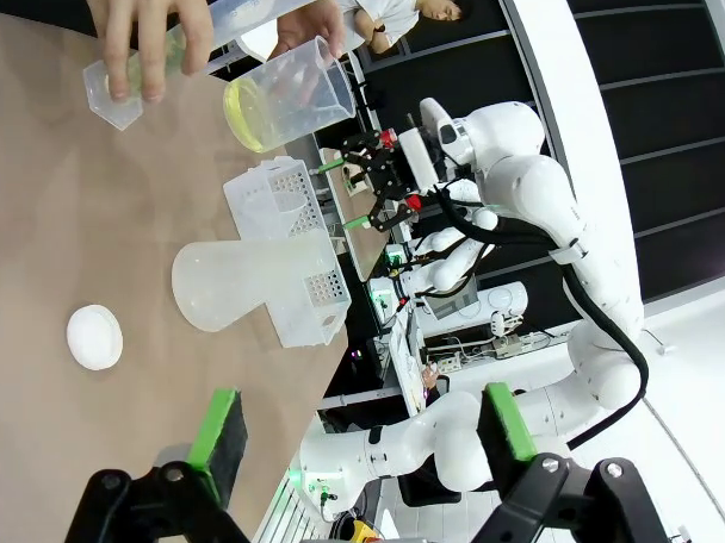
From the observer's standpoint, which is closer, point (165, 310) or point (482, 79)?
point (165, 310)

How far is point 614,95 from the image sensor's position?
12.084ft

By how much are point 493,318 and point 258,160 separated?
3.17 m

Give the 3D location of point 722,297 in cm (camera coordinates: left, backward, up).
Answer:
(-438.3, -394.3, -29.5)

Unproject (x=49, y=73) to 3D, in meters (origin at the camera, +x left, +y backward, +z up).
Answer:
(0.291, -0.294, 0.186)

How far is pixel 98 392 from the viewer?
0.958 feet

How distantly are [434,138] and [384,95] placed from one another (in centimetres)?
409.0

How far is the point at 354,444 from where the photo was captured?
845 millimetres

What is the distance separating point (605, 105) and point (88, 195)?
4.67 metres

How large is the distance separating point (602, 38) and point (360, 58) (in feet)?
8.51

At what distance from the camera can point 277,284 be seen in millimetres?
425

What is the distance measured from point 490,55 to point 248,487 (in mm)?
4552

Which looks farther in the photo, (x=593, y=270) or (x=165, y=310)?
(x=593, y=270)

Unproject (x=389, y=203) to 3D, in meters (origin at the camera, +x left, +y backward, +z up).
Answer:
(-0.042, -0.678, 0.109)

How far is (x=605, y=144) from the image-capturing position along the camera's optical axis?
382.0 centimetres

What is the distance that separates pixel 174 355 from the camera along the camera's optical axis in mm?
404

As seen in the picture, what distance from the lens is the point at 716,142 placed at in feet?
11.75

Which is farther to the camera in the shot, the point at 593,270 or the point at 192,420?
the point at 593,270

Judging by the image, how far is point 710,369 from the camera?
307.1 cm

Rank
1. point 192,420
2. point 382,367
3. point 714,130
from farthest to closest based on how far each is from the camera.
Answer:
point 714,130, point 382,367, point 192,420

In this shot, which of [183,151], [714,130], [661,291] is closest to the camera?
[183,151]

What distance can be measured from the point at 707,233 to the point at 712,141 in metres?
1.12

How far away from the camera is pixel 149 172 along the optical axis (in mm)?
435
